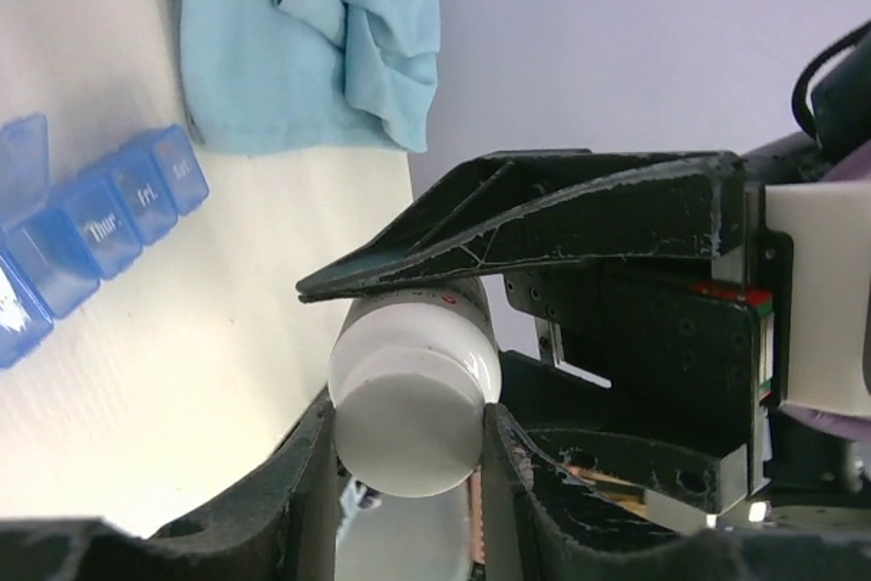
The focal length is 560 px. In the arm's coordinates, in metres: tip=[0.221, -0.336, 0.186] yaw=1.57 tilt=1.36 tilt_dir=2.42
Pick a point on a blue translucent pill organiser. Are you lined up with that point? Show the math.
Blue translucent pill organiser: at (59, 238)
Spot straight below the gripper: (2, 387)
Offset right in the picture ≈ 0.026 m
Offset up in the picture ≈ 0.056 m
Picture right, in the arm's axes = (cos(yaw), sin(yaw)) = (cos(1.57), sin(1.57)) = (0.001, 1.000)
Picture up, in the arm's axes = (-sin(yaw), cos(yaw)) = (-1.000, 0.001)
Move = offset right · picture right + offset up · picture up = 0.026 · (0.001, 1.000) + 0.056 · (-1.000, 0.001) = (-0.056, 0.026) m
Target = tip + move = (0.221, -0.336) + (-0.056, 0.026) = (0.165, -0.310) m
Length of the move = √((-0.056)² + 0.026²) = 0.062 m
Lined up (within 0.02 m)? 0.062 ≥ 0.02, so no
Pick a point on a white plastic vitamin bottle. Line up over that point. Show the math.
White plastic vitamin bottle: at (413, 363)
Spot straight below the gripper: (2, 387)
Offset right in the picture ≈ -0.014 m (measured in the arm's xy plane; from this camera angle, the point appears right of the landing spot)
Offset up in the picture ≈ 0.014 m
Picture right, in the arm's axes = (cos(yaw), sin(yaw)) = (cos(1.57), sin(1.57)) = (0.001, 1.000)
Picture up, in the arm's axes = (-sin(yaw), cos(yaw)) = (-1.000, 0.001)
Move = offset right · picture right + offset up · picture up = -0.014 · (0.001, 1.000) + 0.014 · (-1.000, 0.001) = (-0.014, -0.014) m
Target = tip + move = (0.221, -0.336) + (-0.014, -0.014) = (0.207, -0.350) m
Length of the move = √((-0.014)² + (-0.014)²) = 0.01980 m
Lined up before the move (within 0.02 m)? 0.01980 < 0.02, so yes
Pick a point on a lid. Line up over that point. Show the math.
Lid: at (12, 152)
Spot straight below the gripper: (2, 387)
Offset right in the picture ≈ -0.007 m
Offset up in the picture ≈ 0.079 m
Picture right, in the arm's axes = (cos(yaw), sin(yaw)) = (cos(1.57), sin(1.57)) = (0.001, 1.000)
Picture up, in the arm's axes = (-sin(yaw), cos(yaw)) = (-1.000, 0.001)
Move = offset right · picture right + offset up · picture up = -0.007 · (0.001, 1.000) + 0.079 · (-1.000, 0.001) = (-0.079, -0.007) m
Target = tip + move = (0.221, -0.336) + (-0.079, -0.007) = (0.142, -0.343) m
Length of the move = √((-0.079)² + (-0.007)²) = 0.079 m
Lined up before the move (within 0.02 m)? 0.079 ≥ 0.02, so no
